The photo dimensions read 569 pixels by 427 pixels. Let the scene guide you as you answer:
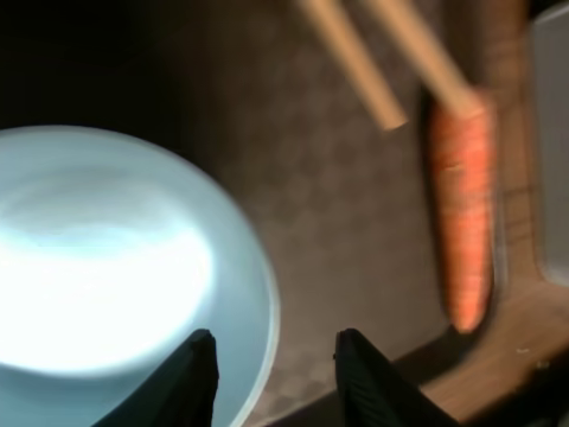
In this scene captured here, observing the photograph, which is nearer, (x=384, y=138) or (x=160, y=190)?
(x=160, y=190)

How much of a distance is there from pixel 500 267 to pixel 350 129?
12.0cm

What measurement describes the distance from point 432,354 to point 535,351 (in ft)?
0.337

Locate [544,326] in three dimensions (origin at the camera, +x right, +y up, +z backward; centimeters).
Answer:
(17.9, -7.8, -26.9)

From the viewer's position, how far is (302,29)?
164mm

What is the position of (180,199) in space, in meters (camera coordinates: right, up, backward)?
(-0.037, 0.005, -0.136)

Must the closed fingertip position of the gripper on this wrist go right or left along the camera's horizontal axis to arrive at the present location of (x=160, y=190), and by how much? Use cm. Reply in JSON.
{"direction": "left", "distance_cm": 3.9}

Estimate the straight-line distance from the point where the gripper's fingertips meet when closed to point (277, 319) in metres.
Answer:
0.090

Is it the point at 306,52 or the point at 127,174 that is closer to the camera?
the point at 127,174

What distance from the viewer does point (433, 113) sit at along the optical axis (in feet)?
0.610

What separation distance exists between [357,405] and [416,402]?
0.75 inches

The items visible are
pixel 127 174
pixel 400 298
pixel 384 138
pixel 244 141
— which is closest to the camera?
pixel 127 174

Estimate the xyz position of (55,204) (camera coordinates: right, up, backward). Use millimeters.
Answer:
(-78, 3, -127)

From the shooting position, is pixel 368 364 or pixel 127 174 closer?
pixel 368 364

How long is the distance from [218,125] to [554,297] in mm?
257

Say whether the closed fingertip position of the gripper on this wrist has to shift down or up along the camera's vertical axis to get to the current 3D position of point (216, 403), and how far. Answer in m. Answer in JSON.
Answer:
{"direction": "down", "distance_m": 0.034}

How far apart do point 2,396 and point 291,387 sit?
122 millimetres

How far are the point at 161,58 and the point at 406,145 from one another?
0.396ft

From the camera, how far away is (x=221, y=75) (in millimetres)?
154

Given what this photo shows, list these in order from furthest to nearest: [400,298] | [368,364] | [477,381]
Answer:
[477,381] → [400,298] → [368,364]

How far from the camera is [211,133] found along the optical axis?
0.157m

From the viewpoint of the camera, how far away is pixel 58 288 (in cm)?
13.7

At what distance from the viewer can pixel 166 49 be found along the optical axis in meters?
0.145

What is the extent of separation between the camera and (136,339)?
15.3cm

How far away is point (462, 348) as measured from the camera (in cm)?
22.1

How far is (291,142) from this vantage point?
17.1cm

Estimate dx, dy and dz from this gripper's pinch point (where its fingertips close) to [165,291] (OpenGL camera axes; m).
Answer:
(-0.044, 0.003, -0.057)
